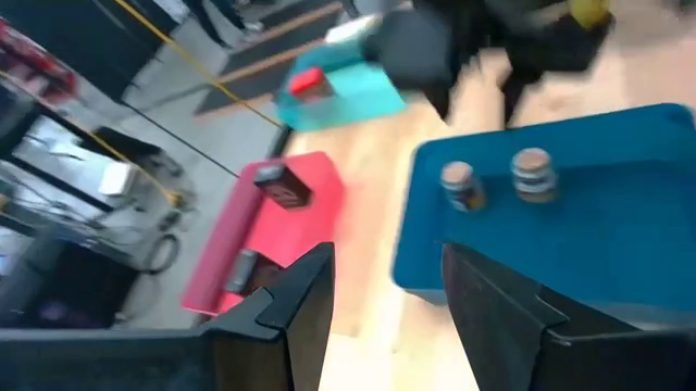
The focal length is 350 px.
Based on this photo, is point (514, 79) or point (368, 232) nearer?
point (514, 79)

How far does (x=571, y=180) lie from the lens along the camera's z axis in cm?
38.3

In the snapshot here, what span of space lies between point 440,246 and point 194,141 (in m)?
3.155

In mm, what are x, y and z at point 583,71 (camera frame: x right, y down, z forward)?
(147, -81, 221)

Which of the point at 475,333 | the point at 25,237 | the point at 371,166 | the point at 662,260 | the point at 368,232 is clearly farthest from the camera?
the point at 25,237

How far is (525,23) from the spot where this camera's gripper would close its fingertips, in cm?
22.0

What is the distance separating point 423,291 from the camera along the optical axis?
1.095ft

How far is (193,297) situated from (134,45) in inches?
231.04

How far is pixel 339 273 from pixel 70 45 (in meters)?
5.660

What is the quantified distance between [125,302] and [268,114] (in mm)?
1604

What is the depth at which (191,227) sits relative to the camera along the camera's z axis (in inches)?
93.34

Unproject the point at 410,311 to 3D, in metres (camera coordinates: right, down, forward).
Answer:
(0.066, 0.125, 0.392)

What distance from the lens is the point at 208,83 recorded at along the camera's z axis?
3.791 m

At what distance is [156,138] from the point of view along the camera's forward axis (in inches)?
143.65

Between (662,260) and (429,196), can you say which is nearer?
(662,260)

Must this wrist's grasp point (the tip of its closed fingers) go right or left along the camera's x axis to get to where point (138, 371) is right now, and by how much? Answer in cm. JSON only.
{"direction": "left", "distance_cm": 3.2}

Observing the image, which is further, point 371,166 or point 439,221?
point 371,166

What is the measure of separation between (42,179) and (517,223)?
10.957 feet

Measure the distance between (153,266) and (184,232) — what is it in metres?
0.288

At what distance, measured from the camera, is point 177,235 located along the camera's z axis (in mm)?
2402

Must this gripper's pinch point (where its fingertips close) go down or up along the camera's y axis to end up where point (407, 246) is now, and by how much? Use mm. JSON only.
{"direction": "down", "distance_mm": 32}

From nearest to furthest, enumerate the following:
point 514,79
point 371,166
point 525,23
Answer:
point 525,23, point 514,79, point 371,166

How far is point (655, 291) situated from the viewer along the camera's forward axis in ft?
0.967

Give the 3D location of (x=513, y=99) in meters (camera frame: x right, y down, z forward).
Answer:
(0.130, -0.080, 0.280)

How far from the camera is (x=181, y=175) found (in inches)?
113.67

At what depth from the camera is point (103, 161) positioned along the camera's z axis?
3299 millimetres

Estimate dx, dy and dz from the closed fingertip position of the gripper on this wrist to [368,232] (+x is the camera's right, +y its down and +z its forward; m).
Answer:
(0.013, 0.027, 0.374)
